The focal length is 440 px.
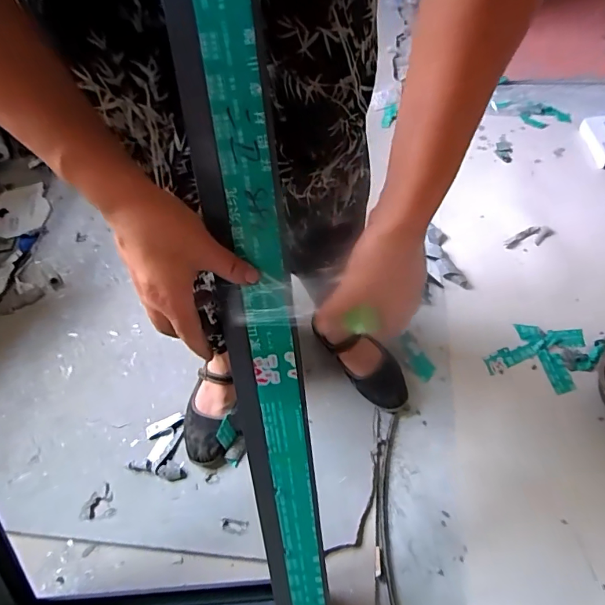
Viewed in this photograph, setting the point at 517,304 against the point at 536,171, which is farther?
the point at 536,171

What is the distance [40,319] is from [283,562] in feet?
2.723

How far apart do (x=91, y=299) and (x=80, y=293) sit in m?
0.045

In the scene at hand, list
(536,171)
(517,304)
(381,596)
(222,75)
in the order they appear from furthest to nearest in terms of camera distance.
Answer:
(536,171), (517,304), (381,596), (222,75)

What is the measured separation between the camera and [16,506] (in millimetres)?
776

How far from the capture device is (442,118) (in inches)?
10.44

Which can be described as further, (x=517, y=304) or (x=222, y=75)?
(x=517, y=304)

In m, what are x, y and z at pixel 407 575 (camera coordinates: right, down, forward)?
(0.158, 0.407, 0.639)

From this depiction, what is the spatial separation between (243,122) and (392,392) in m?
0.557

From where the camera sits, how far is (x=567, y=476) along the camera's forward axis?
0.691 metres

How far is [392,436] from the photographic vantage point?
30.36 inches

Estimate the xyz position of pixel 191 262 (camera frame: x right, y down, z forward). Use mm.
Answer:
(-85, -31, 347)

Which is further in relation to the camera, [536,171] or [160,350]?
[536,171]

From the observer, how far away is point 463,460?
2.403 ft

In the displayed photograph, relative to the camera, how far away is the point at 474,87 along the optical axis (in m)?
0.254

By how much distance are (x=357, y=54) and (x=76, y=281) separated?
0.920 m

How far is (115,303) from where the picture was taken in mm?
1050

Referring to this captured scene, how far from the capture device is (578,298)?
0.880m

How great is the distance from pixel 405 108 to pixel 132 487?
75.1 centimetres

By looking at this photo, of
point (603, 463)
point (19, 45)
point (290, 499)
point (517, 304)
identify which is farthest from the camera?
point (517, 304)

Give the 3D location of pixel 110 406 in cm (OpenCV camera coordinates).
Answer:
(-37.1, 20.3, 88.9)

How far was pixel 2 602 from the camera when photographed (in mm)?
591

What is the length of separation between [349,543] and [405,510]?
0.344ft
